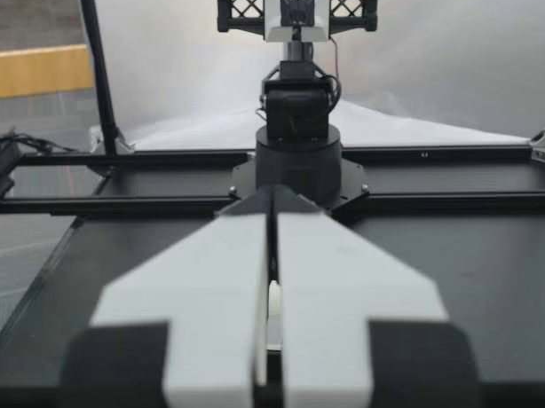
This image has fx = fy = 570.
Q1. From this vantage point, how far off is the spot at [57, 268]?
A1. 27.3 inches

Q2. In terms of distance from the camera, by what margin does the spot at [198, 105] exceed the spot at [287, 168]?
A2. 19.2 inches

Q3. How far does the camera sit from the spot at [91, 202]?
A3. 32.1 inches

Q4. Find the depth of the spot at [122, 110].
A4. 42.5 inches

Q5. From the spot at [472, 269], how far is the spot at [91, 202]?
A5. 20.7 inches

